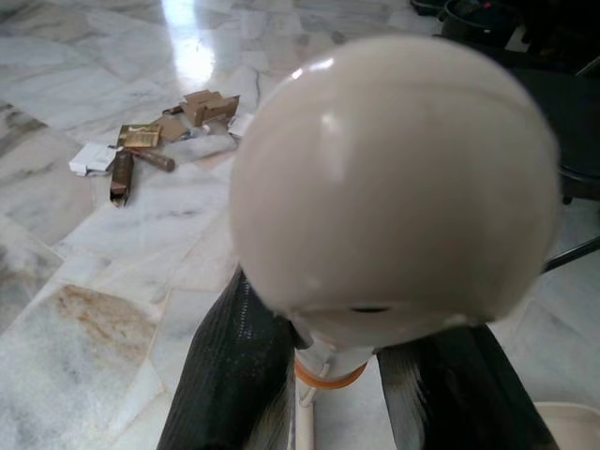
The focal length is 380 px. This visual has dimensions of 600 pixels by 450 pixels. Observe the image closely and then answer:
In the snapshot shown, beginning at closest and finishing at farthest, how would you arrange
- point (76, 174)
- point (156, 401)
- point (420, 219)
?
point (420, 219) < point (156, 401) < point (76, 174)

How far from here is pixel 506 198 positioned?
0.221 feet

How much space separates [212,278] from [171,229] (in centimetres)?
20.2

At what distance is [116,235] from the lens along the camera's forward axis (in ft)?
3.286

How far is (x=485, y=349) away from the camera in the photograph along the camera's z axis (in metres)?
0.065

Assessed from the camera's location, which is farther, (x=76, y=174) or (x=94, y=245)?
(x=76, y=174)

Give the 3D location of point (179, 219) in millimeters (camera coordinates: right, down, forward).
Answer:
(-345, -14, 1047)

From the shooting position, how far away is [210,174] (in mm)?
1169

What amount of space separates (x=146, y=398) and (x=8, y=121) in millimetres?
1114

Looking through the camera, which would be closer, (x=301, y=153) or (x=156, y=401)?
(x=301, y=153)

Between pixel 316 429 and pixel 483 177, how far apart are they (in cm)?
78.9

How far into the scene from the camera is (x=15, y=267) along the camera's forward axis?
923 millimetres

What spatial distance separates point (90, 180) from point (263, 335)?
4.085ft

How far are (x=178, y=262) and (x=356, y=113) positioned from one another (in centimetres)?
95.8

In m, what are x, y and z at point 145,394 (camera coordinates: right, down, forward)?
(-0.318, 0.336, 0.758)

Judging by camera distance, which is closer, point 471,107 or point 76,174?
point 471,107

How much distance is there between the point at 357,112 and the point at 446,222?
24mm

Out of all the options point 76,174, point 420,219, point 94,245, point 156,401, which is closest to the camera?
point 420,219

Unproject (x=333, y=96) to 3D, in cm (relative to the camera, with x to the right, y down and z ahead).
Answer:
(0.5, -2.3, 6.9)

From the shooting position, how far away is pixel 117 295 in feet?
2.921

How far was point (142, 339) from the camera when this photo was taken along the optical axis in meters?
0.828

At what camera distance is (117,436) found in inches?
27.88

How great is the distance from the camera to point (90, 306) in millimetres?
871
